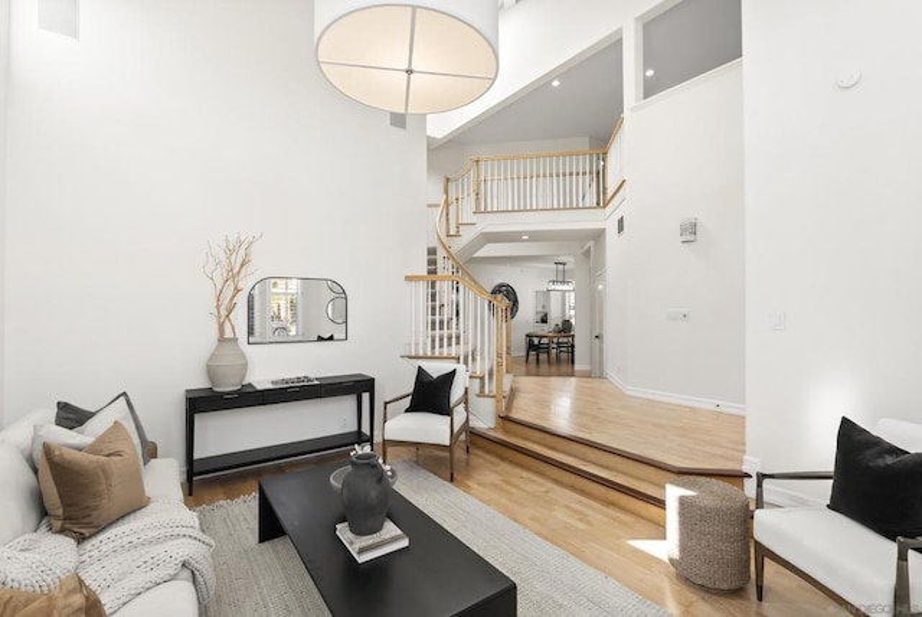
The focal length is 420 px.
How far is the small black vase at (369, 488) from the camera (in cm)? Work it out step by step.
Endpoints: (366, 452), (366, 536)
Real size ≈ 38.3 cm
Size in the image = 536 - 452 = 84 px
Depth = focal length · real size / size in the image = 420 · 38.3 / 84 = 191.5 cm
